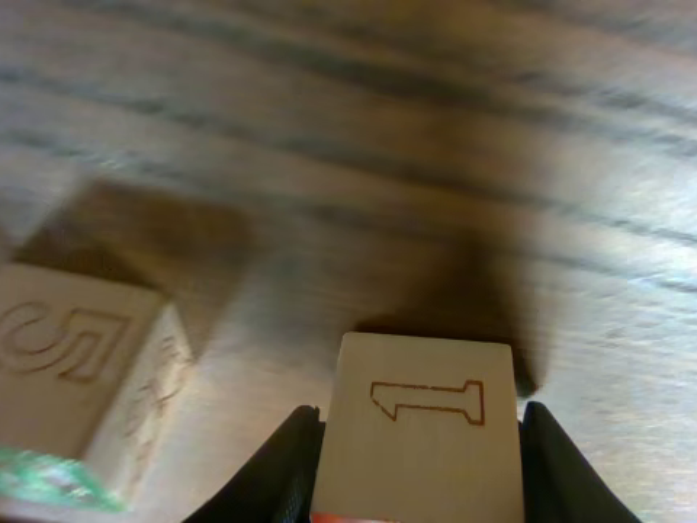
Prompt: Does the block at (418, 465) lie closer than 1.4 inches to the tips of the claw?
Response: yes

